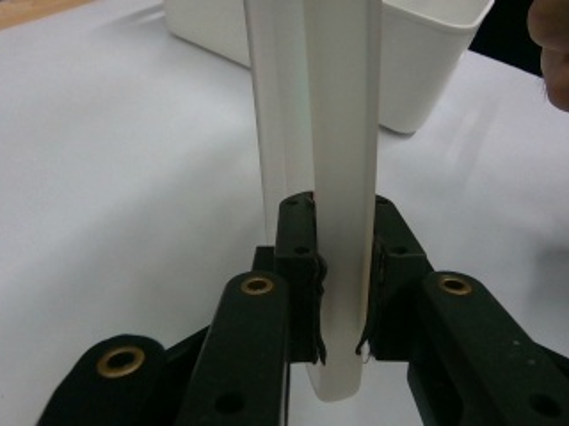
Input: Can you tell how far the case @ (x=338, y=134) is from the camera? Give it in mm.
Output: Maybe 64 mm.
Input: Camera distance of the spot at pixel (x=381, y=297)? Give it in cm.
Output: It's 7.6 cm away.
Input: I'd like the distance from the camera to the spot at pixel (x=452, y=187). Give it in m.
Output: Roughly 0.284 m.
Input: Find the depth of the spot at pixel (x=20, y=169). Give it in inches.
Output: Maybe 9.7 in.
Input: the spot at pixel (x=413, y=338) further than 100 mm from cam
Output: No
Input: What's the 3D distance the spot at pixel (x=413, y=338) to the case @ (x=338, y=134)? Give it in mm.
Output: It comes to 44 mm.
